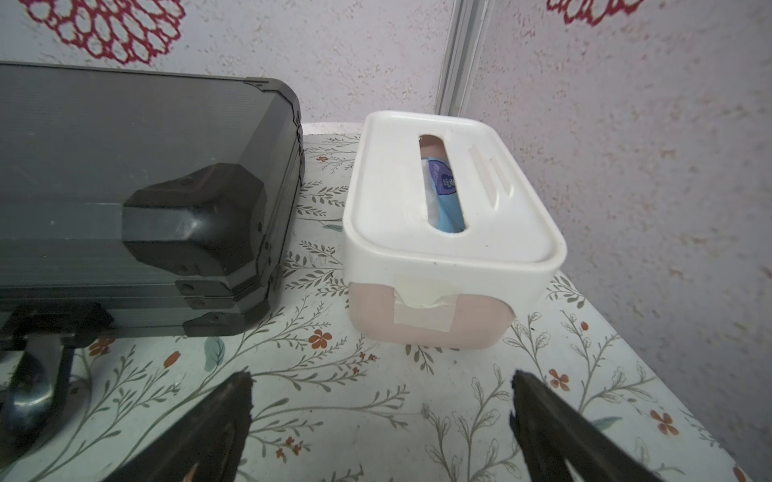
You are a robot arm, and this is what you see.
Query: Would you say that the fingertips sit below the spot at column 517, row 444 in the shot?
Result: no
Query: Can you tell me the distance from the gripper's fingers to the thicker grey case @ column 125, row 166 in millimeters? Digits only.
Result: 180
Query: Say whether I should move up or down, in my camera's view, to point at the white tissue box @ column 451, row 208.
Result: up
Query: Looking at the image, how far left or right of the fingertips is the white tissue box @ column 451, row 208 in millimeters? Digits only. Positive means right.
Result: 46
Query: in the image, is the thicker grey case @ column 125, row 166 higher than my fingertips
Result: yes
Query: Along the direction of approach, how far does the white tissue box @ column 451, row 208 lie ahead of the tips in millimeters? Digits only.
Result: 113
